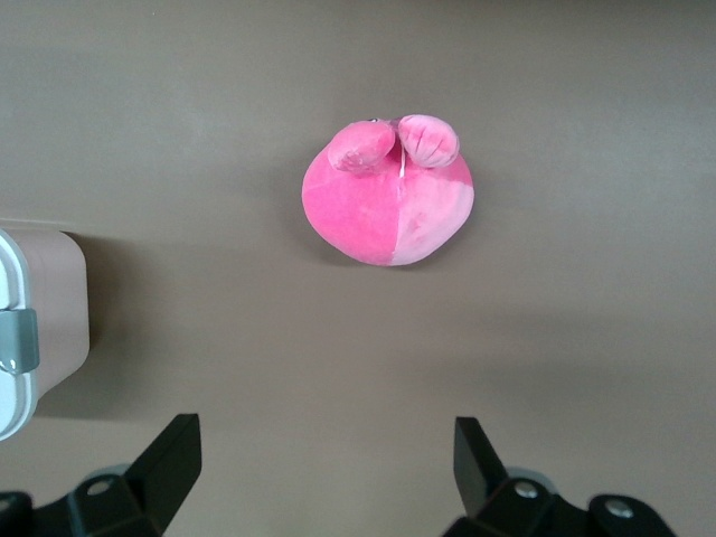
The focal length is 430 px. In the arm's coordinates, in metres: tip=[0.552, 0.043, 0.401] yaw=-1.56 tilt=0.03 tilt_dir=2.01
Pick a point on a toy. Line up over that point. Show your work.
Toy: pixel (388, 200)
Going straight down, the gripper lands at: (359, 276)
Offset right in the picture ≈ 0.032 m
Offset up in the picture ≈ 0.092 m
Picture right, in the arm's axes = (cos(yaw), sin(yaw)) = (cos(-1.56), sin(-1.56)) = (0.011, -1.000)
Picture up, in the arm's axes = (-sin(yaw), cos(yaw)) = (1.000, 0.011)
Move = offset right × picture right + offset up × picture up = 0.032 × (0.011, -1.000) + 0.092 × (1.000, 0.011) = (0.092, -0.031) m
Goal = tip + move = (0.552, 0.043) + (0.092, -0.031) = (0.644, 0.012) m
Length of the move = √(0.092² + (-0.031)²) = 0.097 m
Lined up before the move (within 0.02 m)? 0.097 ≥ 0.02, so no
